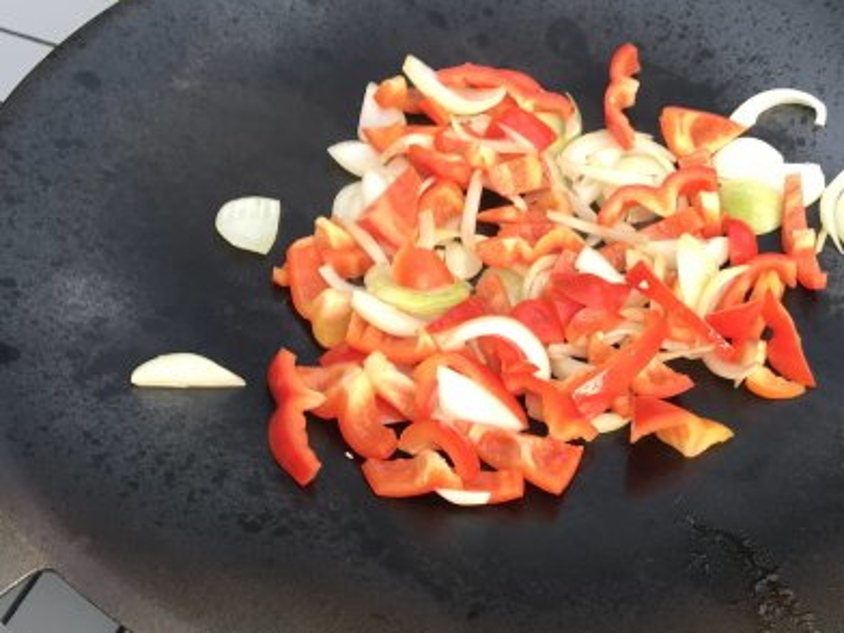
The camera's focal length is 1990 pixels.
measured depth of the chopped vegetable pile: 1.030 metres
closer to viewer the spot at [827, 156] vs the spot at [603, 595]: The spot at [603, 595]
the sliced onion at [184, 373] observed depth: 0.959 metres
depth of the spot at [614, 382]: 0.979 metres
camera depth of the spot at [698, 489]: 0.970 metres
